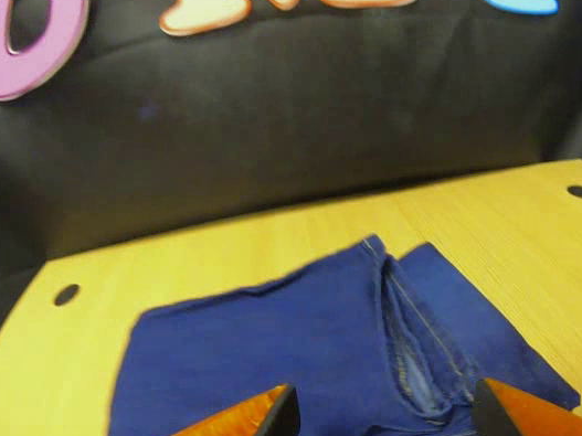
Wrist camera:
<question>The surface at (568, 208) vs the surface at (430, 176): is the first one nearer the camera?</question>
<answer>Yes</answer>
<question>Compare the depth of the surface at (531, 216) and the surface at (530, 435). Which is farther?</question>
<answer>The surface at (531, 216)</answer>
<question>I'm wondering how far the surface at (568, 208) is from the surface at (530, 435). Round it.</question>
<answer>42 cm</answer>
<question>Determine the distance from the surface at (247, 43) to the surface at (422, 87). Round it.</question>
<answer>25 cm</answer>
<question>The surface at (247, 43) is how far from the camera? Round it.</question>
<answer>40 cm</answer>
